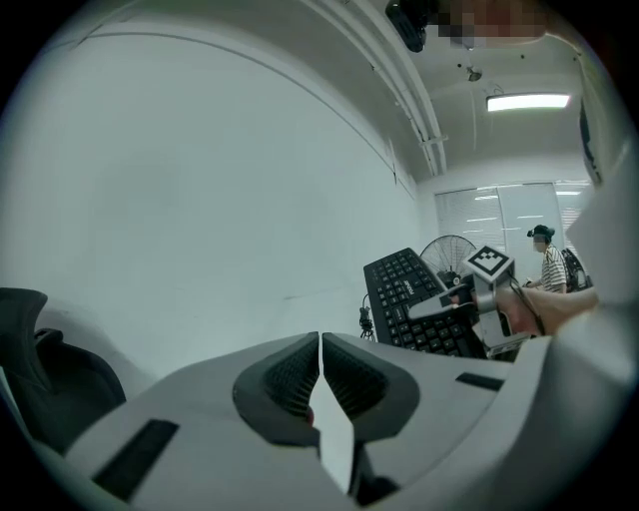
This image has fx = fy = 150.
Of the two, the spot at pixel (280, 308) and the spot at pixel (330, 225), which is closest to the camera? The spot at pixel (280, 308).
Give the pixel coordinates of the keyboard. (414, 299)
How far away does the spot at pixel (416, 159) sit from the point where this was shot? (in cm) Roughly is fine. Approx. 207 cm.
